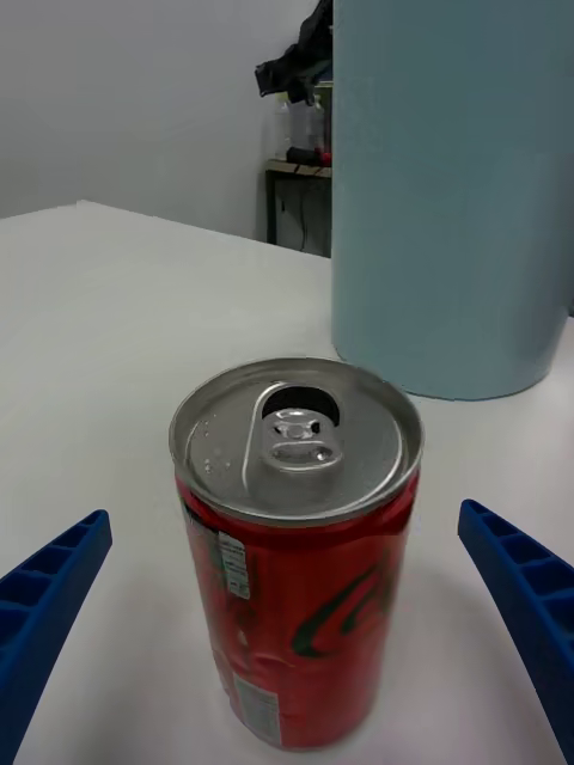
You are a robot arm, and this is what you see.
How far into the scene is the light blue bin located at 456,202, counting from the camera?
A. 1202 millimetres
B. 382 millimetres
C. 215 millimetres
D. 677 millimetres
C.
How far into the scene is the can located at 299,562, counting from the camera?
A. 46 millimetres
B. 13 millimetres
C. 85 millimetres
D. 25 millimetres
C.
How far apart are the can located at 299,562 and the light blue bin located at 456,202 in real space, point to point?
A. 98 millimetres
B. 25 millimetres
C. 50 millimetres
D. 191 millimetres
D.
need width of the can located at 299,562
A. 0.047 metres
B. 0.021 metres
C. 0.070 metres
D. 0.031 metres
A.
